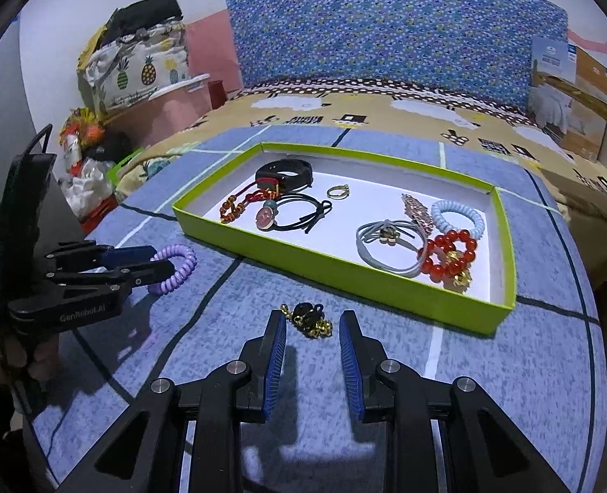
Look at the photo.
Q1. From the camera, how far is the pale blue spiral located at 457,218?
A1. about 21.0 cm

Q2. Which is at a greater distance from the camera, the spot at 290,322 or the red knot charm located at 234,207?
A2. the red knot charm located at 234,207

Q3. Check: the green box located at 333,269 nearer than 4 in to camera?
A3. nope

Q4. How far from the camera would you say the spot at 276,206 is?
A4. about 24.6 cm

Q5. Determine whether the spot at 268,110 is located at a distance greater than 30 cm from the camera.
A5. yep

